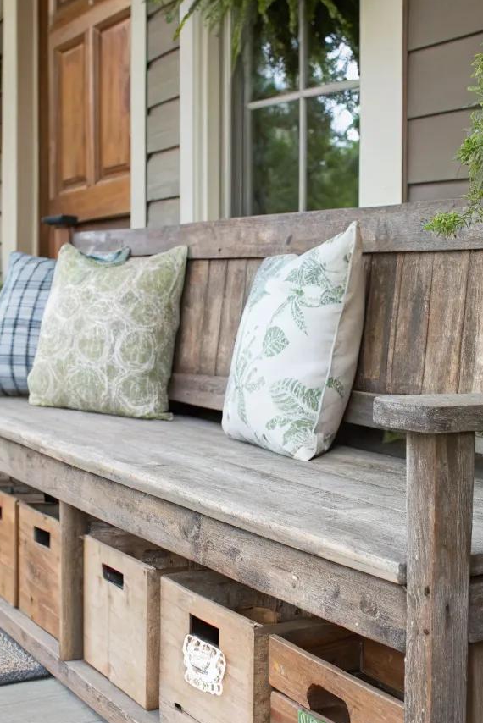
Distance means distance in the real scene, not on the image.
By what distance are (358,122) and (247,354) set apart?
0.73 metres

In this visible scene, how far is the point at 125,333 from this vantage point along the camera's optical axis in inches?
99.0

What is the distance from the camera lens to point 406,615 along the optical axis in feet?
3.84

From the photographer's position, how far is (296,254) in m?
2.24

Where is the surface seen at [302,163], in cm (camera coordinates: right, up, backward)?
(16, 52, -266)

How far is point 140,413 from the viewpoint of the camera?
2511 millimetres

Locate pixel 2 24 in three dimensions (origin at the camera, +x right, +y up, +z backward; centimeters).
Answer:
(-105, 148, -443)

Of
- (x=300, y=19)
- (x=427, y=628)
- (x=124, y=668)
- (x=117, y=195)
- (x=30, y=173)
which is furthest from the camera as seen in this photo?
(x=30, y=173)

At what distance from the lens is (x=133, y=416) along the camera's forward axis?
252 cm

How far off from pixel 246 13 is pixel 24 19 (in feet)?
6.19

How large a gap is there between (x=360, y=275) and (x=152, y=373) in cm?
75

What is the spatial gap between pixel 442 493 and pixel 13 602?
149 cm

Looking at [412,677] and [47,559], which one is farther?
[47,559]

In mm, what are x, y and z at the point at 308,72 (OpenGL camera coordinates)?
(175, 752, -2630)

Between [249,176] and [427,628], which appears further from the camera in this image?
[249,176]

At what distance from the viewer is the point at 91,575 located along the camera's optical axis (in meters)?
1.99

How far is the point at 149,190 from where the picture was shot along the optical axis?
10.9 feet

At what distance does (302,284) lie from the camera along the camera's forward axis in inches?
77.6

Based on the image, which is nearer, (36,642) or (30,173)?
(36,642)

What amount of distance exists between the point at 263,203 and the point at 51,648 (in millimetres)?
1366

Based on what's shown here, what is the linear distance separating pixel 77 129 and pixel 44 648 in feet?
8.03

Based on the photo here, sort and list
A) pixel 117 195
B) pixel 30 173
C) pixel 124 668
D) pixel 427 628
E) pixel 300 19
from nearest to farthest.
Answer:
pixel 427 628
pixel 124 668
pixel 300 19
pixel 117 195
pixel 30 173

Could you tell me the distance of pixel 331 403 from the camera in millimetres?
1931
